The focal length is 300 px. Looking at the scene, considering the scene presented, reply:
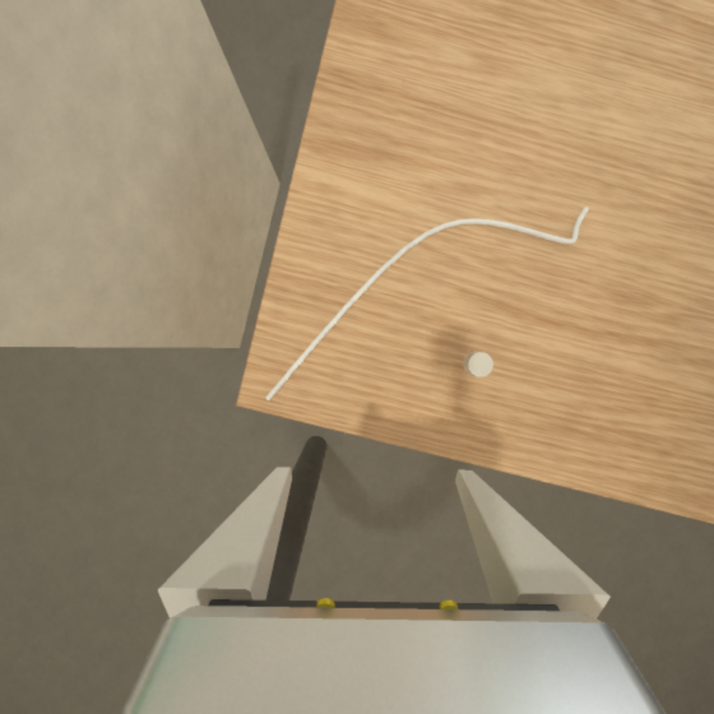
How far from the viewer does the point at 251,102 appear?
1.20 meters

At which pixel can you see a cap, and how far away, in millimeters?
(478, 364), 343 millimeters

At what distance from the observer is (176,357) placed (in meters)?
1.22

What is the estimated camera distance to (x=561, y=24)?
0.35m

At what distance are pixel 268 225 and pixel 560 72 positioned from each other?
1045 millimetres

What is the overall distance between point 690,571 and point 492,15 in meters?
2.04

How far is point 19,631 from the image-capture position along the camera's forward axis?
1.24 m

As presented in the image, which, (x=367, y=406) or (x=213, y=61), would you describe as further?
(x=213, y=61)

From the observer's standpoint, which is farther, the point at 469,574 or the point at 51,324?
the point at 469,574

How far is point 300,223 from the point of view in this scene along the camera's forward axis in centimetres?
35.1

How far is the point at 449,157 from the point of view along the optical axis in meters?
0.35

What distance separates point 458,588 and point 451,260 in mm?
1449

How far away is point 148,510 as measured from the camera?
1.24 meters

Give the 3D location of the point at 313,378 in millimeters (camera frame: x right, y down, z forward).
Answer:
(-52, 25, 356)

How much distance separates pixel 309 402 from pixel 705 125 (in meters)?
0.57

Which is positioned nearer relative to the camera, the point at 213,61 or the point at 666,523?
the point at 213,61

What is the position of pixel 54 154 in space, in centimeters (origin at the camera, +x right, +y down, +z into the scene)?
(-39.5, -26.3, 39.5)

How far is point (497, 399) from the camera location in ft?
1.18
